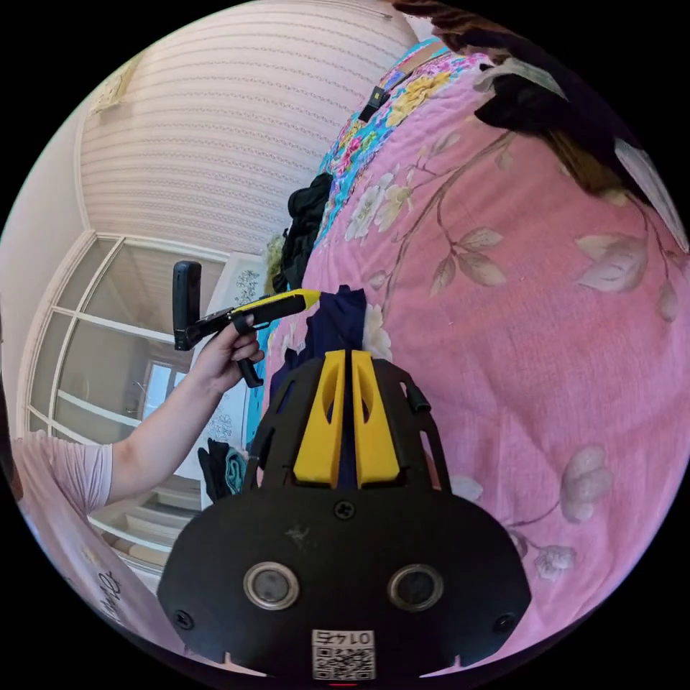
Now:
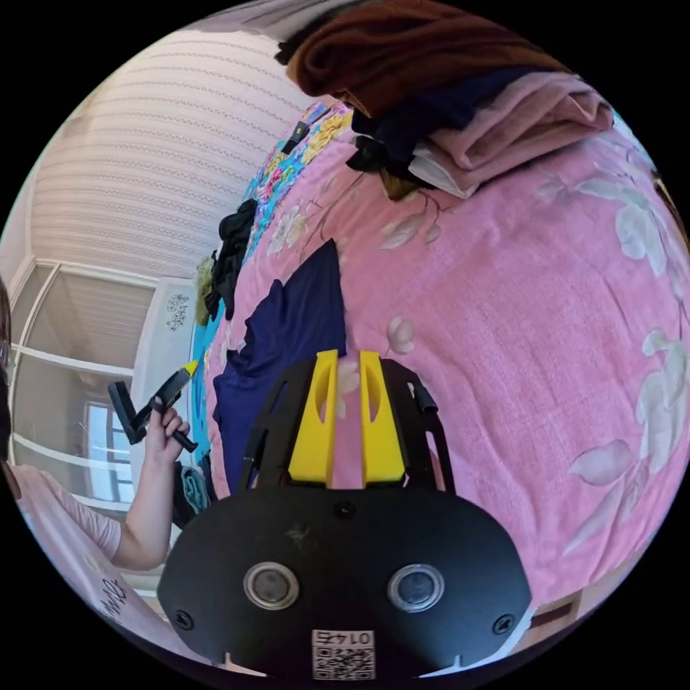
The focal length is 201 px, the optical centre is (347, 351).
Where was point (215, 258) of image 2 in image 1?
[286, 236]
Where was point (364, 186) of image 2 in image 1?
[517, 149]
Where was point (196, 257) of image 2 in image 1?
[269, 235]
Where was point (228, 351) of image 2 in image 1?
[288, 350]
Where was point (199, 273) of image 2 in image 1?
[269, 251]
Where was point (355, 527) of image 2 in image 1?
on the gripper
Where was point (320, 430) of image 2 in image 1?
moved
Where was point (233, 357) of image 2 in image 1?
[294, 360]
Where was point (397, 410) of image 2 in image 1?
on the gripper
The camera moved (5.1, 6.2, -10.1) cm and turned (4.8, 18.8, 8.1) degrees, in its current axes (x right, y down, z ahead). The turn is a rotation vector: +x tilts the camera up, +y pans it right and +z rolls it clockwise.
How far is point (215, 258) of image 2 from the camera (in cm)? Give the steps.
In image 1: (286, 236)
Lens distortion: too large to triangulate
Depth ≈ 98.6 cm
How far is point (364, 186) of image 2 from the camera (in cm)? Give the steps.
In image 1: (517, 149)
Lens distortion: too large to triangulate
Depth ≈ 20.9 cm
